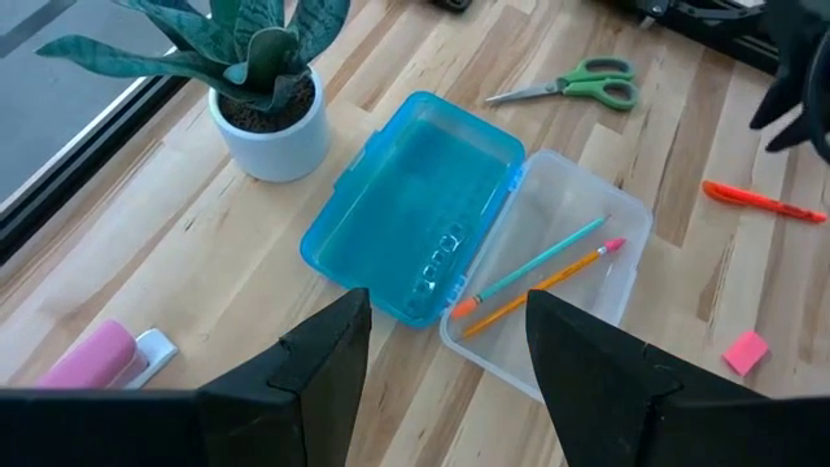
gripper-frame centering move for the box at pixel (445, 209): 16 millimeters to the right, 60 millimeters down
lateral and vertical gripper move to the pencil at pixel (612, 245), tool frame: 178 millimeters to the right, 91 millimeters down
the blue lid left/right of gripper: left
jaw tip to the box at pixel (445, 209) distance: 309 millimeters
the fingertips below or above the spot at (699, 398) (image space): above
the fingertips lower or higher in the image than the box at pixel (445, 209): lower
